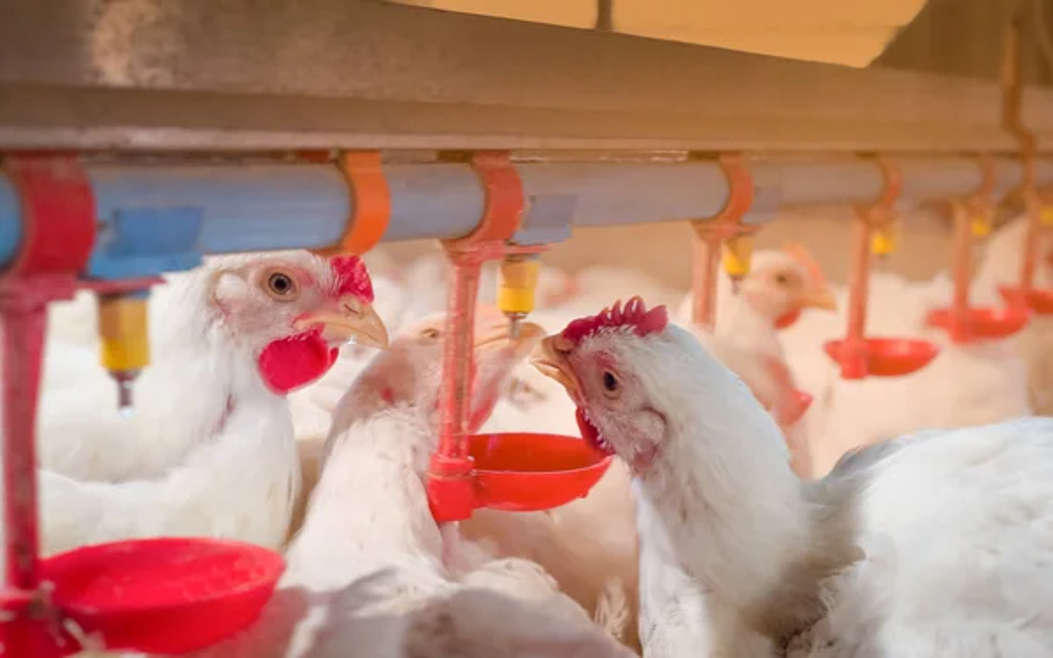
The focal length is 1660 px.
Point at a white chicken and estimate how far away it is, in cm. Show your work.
Pixel: (220, 406)
Edge pixels: (48, 553), (343, 258)
Size in pixels = sqrt((343 - 48)^2 + (553 - 258)^2) = 417 px
Real size: about 20.0 cm
Depth = focal length * real size / size in pixels = 1660 * 20.0 / 417 = 79.6 cm
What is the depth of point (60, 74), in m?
0.553
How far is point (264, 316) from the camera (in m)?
0.798
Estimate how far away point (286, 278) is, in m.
0.782
